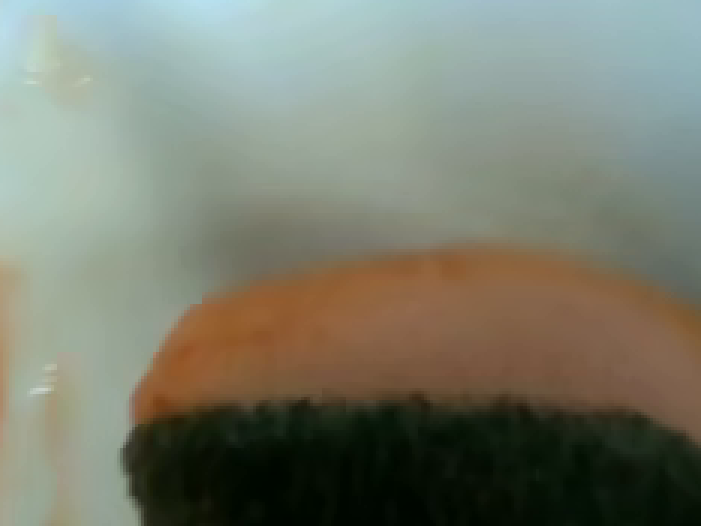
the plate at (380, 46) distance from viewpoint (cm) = 8
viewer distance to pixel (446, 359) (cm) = 7
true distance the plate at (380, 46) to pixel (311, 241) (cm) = 2
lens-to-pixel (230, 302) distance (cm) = 8
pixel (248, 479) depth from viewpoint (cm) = 7
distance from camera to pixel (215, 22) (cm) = 8
